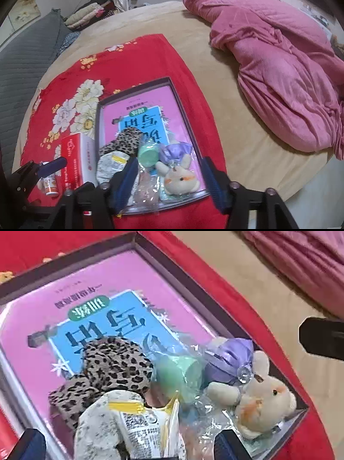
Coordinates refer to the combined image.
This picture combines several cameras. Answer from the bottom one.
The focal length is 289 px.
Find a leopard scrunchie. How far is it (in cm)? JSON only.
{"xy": [112, 360], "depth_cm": 24.7}
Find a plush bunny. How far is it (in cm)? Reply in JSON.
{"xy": [261, 400], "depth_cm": 22.1}
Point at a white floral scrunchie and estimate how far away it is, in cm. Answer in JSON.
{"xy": [94, 449], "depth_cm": 19.4}
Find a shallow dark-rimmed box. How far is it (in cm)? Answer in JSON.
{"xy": [138, 238], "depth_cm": 35.5}
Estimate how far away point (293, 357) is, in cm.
32.6
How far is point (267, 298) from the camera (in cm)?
36.9
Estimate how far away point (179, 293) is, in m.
0.343
